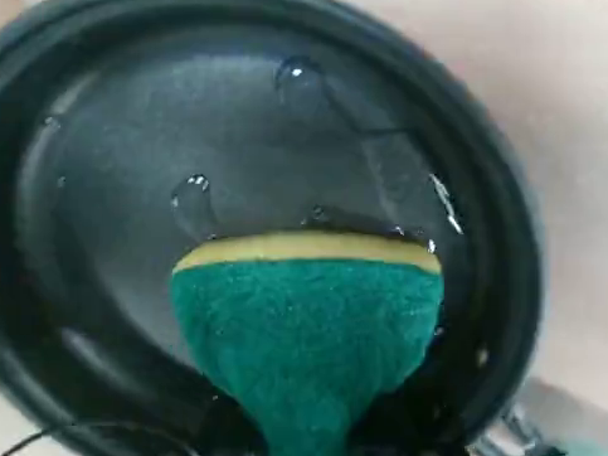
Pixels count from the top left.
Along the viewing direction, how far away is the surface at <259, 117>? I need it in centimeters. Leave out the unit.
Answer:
13.5
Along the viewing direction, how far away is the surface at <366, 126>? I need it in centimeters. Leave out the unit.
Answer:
13.1
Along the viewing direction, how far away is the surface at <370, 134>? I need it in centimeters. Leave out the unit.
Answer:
13.2
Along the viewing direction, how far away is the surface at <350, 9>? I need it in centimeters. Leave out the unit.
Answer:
10.0
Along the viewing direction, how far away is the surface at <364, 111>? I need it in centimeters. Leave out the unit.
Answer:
12.9
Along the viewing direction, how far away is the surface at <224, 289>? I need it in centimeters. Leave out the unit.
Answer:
12.2
